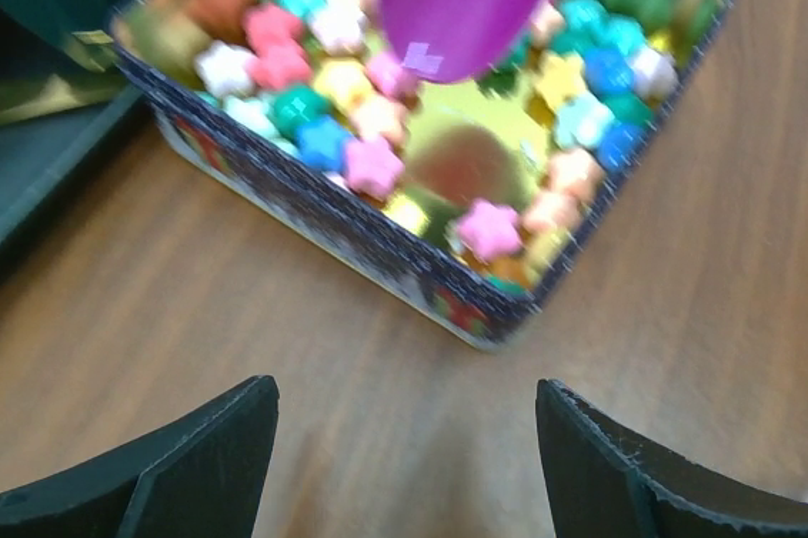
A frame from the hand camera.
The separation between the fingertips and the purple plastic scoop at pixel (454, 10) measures 122 millimetres.
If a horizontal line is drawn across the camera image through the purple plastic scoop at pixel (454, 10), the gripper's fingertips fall below it.
